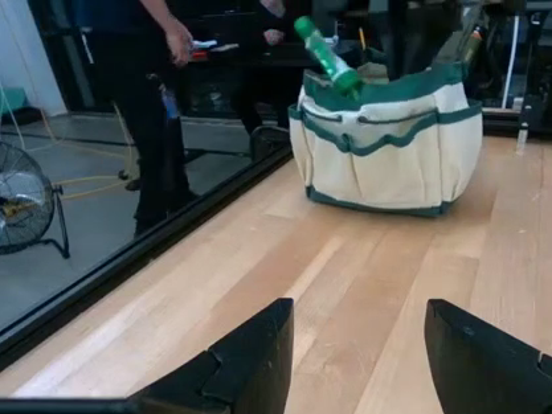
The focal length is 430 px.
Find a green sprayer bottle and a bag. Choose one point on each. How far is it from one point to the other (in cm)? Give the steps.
Green sprayer bottle: at (343, 74), depth ≈ 39.3 cm
Bag: at (387, 144), depth ≈ 38.2 cm
Gap in the image plane ≈ 7.7 cm
Depth gap = 39.3 - 38.2 = 1.1 cm
Distance = √(gap in the image plane² + depth gap²) = √(7.7² + 1.1²) = 7.8 cm
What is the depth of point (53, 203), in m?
1.904
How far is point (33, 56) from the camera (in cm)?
359.0
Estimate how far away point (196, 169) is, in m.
2.858
